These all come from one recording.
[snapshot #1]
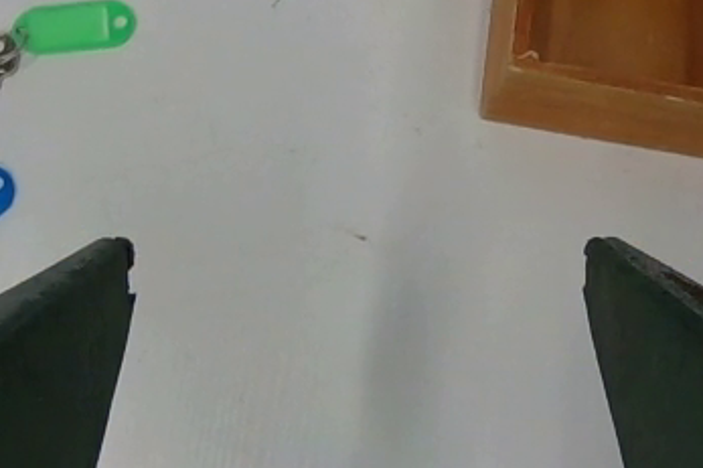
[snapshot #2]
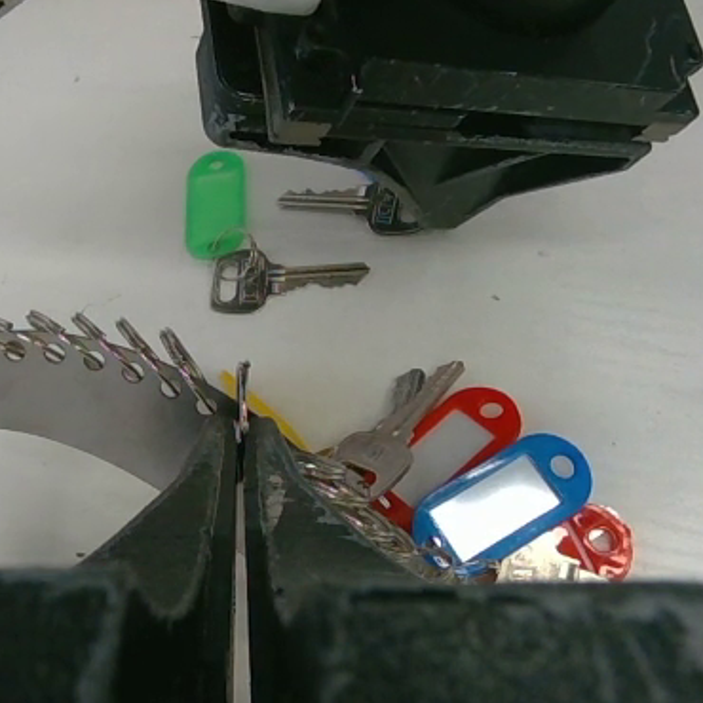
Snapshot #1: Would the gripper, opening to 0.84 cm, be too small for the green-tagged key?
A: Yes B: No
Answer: A
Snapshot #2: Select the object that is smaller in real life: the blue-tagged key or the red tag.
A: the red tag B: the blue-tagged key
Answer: A
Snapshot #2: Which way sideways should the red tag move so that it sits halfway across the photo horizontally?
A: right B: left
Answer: B
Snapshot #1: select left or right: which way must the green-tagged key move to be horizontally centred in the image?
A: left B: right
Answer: B
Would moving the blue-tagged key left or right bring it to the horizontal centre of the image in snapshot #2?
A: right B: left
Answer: B
